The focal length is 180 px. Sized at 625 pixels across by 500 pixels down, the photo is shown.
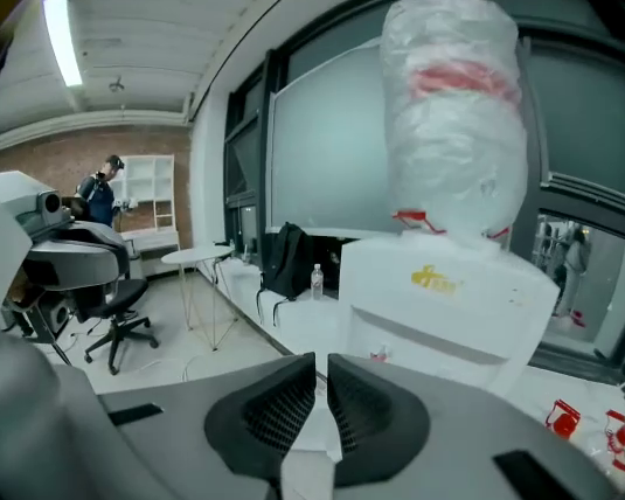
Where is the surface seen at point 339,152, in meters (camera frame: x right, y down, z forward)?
(0.171, -0.646, 1.087)

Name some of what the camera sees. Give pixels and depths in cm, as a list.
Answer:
- dispenser (445, 298): 19.5 cm

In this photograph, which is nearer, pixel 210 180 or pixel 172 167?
pixel 210 180

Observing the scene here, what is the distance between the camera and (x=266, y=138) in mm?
1582

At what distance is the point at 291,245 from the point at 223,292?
1241 millimetres

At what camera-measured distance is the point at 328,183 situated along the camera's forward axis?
118.5 centimetres

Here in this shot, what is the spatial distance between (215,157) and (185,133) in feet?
4.78

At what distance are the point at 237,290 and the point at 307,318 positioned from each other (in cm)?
91.5

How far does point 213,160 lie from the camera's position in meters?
2.18

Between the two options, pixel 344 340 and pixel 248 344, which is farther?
pixel 248 344

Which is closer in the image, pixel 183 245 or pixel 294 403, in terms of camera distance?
pixel 294 403

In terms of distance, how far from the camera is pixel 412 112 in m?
0.22

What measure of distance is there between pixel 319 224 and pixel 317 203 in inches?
6.17

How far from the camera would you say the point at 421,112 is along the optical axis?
212mm

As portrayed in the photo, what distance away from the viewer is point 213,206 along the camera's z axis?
2.29 m

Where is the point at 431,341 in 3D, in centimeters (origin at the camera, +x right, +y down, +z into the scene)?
(20.3, 15.4, 24.0)

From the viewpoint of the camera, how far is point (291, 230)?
127.0 cm

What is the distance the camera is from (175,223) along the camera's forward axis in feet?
9.27
